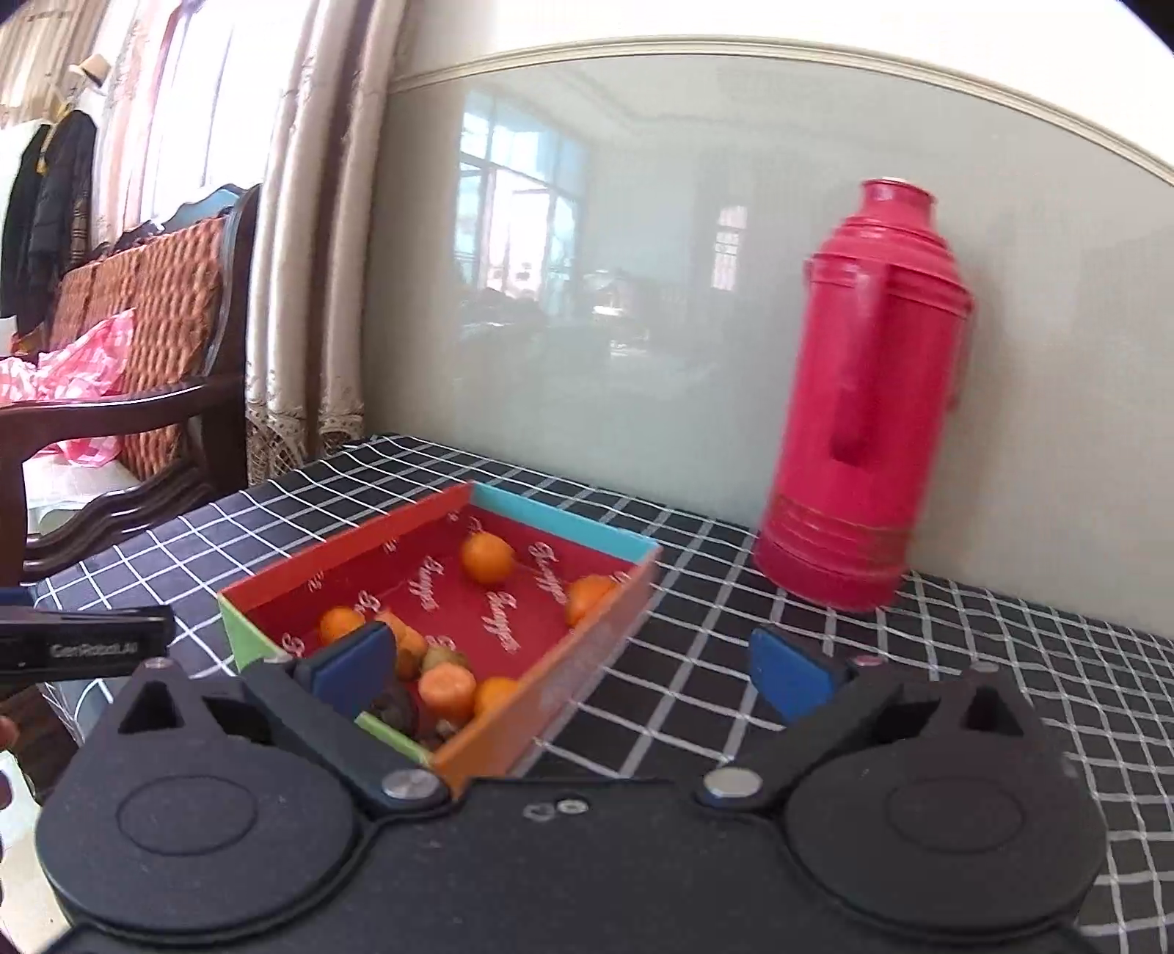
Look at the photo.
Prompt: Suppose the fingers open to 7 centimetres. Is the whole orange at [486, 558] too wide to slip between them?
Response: No

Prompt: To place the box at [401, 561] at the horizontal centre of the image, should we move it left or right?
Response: Right

